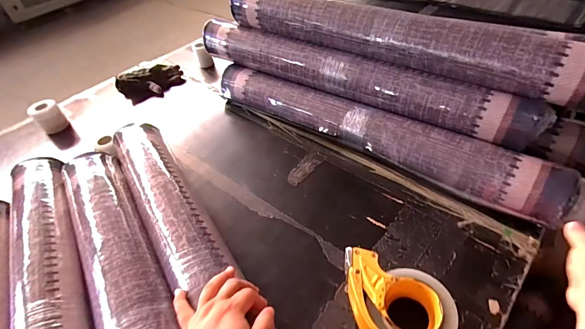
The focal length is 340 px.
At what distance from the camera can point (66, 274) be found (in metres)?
0.524

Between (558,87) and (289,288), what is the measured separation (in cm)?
53.2

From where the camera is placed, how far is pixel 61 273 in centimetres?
52.1

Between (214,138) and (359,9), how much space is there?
44.0cm

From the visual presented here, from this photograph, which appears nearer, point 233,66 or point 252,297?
point 252,297

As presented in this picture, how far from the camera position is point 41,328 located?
1.476ft

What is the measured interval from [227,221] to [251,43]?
1.473 feet

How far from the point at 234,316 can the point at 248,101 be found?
594 millimetres

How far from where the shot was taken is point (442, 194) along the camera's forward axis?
2.021ft

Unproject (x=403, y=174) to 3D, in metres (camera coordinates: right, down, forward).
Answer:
(0.223, 0.020, 0.665)

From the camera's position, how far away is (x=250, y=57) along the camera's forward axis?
84.4cm

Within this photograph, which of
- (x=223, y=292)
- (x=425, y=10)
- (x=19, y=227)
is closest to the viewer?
(x=223, y=292)

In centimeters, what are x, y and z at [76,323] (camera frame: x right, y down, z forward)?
(-28.8, 21.3, 46.1)

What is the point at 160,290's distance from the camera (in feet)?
1.592

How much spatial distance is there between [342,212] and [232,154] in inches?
12.30

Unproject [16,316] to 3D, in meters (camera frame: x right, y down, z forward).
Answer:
(-0.367, 0.203, 0.466)

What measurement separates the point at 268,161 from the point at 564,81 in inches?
21.61

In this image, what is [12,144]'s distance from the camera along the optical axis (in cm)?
95.8

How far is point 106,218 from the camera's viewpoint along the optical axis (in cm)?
55.8

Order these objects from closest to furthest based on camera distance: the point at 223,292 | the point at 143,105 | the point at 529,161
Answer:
the point at 223,292 → the point at 529,161 → the point at 143,105

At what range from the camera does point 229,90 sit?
0.918 meters

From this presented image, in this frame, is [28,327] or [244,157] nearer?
[28,327]

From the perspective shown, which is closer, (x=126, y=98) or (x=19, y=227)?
(x=19, y=227)
